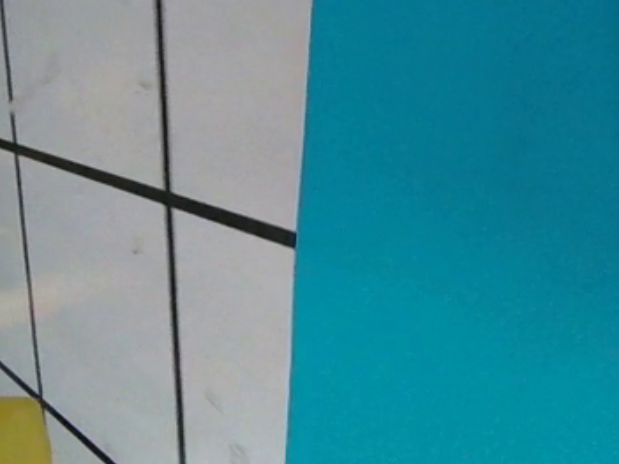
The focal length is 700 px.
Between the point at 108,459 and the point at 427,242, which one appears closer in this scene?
the point at 427,242

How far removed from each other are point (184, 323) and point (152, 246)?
2.3 cm

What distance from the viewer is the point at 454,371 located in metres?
0.123

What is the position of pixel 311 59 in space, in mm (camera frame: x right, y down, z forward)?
(0, -34, 133)

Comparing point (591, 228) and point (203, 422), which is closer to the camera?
point (591, 228)

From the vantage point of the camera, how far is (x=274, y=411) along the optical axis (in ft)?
0.548

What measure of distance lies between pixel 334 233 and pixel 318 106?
25 millimetres

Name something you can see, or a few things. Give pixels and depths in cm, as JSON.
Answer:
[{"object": "thin turquoise-blue square paper sheet", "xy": [535, 94], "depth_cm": 10.0}]

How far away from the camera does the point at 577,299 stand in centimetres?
10.3

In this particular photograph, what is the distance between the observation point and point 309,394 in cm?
15.5

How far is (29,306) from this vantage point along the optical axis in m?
0.271

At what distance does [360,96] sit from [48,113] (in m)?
0.137

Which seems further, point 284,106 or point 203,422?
point 203,422

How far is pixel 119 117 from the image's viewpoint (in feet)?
0.628

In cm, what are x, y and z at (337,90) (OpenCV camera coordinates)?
(0.5, -2.7, 13.0)

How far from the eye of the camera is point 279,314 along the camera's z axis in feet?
0.516

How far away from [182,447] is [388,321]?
0.318ft

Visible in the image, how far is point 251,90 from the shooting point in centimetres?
14.8
